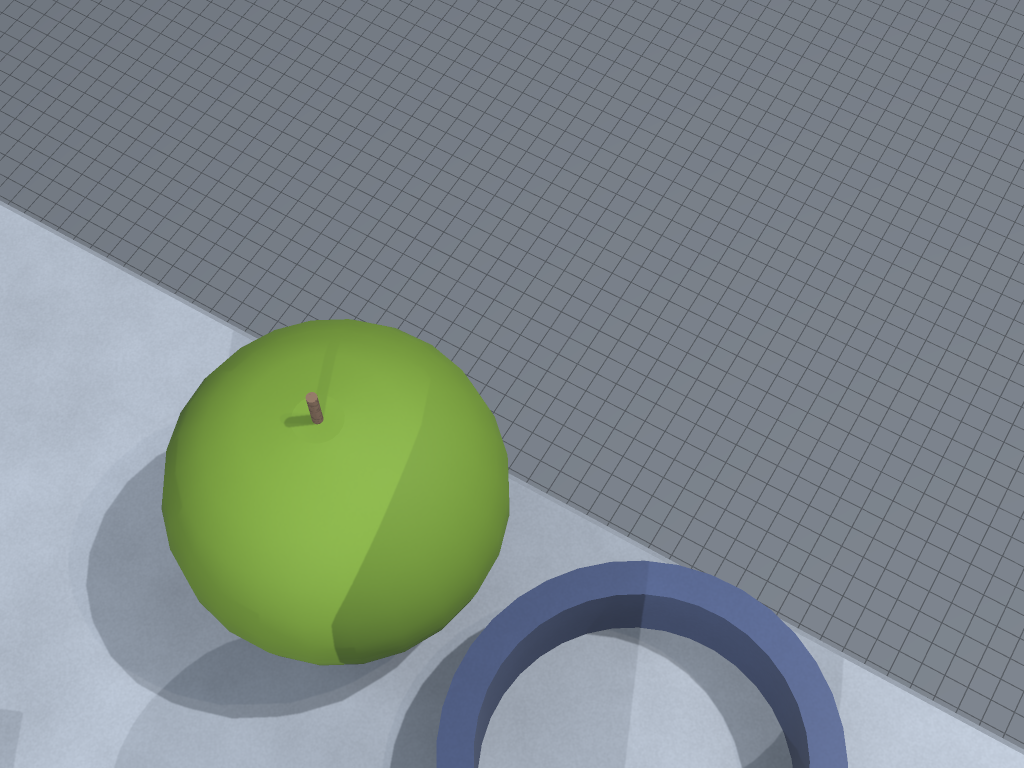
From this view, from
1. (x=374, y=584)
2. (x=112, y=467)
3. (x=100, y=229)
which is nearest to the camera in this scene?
(x=374, y=584)

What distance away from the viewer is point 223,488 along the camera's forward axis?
1.102 ft

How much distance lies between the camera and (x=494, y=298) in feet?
3.815

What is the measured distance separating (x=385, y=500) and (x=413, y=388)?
1.08 inches

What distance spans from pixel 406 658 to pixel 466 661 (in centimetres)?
3.0

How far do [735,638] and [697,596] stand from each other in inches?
0.56

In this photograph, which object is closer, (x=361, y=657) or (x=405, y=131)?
(x=361, y=657)

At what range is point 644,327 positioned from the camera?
114.9 centimetres

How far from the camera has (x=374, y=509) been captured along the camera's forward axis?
332 millimetres

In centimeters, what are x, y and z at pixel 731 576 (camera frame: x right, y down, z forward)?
(14.9, 13.1, 105.6)

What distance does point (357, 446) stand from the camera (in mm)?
334

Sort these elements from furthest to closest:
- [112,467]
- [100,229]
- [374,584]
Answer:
1. [100,229]
2. [112,467]
3. [374,584]

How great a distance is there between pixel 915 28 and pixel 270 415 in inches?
41.61

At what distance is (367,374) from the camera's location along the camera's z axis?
0.344 m

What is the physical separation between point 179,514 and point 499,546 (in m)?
0.074

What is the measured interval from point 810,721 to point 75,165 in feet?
3.270

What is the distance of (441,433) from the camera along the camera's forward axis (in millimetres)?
342

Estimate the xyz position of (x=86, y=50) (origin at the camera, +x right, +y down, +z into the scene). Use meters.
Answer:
(-0.350, -0.275, 1.282)

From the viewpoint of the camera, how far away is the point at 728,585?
371 millimetres

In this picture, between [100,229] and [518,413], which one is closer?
[518,413]

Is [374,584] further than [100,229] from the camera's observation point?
No

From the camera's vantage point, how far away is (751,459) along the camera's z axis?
1097 mm

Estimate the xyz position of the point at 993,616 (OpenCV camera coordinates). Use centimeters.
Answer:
(32.1, 15.5, 103.9)
